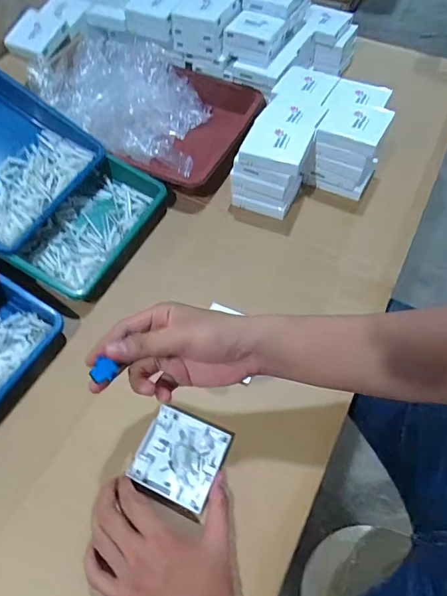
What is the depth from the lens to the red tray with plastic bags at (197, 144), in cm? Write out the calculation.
Opposite edges: (29, 66), (228, 171)
True size across the line of sight ≈ 39.3 cm
Size in the image = √((228 − 29)² + (171 − 66)²) = 225 px
Focal length ≈ 420 px
Depth = focal length × true size / size in the image = 420 × 39.3 / 225 = 73.4 cm
